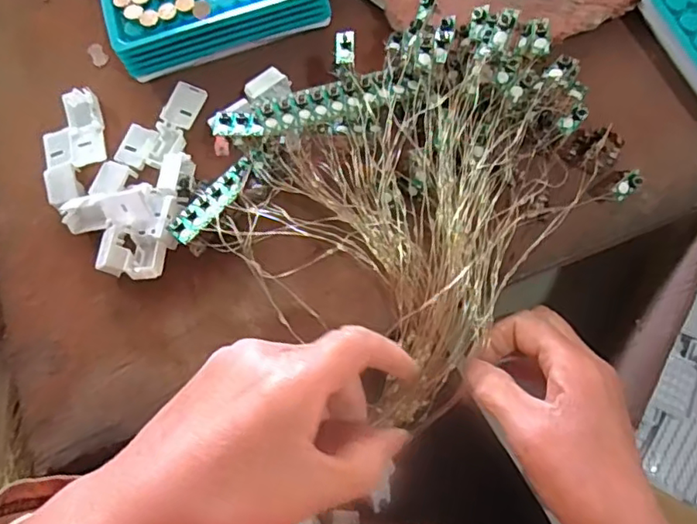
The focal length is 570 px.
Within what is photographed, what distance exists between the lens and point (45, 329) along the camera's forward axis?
0.330 meters

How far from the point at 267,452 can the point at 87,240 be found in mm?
202

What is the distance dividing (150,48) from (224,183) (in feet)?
0.327

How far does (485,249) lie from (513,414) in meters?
0.086

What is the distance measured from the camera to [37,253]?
0.342m

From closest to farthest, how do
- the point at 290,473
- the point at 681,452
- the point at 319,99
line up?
1. the point at 290,473
2. the point at 319,99
3. the point at 681,452

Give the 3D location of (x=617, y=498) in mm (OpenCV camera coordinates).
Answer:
(115, 101, 247)

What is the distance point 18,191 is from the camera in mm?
356

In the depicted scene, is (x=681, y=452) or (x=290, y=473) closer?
(x=290, y=473)

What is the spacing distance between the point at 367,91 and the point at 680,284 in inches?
24.68

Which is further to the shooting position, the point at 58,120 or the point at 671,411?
the point at 671,411

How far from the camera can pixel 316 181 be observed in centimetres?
30.4

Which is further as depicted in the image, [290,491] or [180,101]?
[180,101]

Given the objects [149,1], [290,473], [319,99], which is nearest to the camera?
[290,473]

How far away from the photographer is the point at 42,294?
337mm

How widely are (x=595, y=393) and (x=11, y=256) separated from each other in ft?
1.084

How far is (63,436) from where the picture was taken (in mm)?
313

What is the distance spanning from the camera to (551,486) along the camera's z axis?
0.828 ft

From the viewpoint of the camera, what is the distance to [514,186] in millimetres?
315

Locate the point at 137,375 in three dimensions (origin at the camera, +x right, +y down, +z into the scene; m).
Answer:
(-0.116, 0.062, 0.319)

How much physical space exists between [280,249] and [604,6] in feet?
0.808

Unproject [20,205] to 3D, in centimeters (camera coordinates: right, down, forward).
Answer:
(-20.1, -3.5, 35.2)

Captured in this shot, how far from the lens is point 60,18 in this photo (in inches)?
15.80
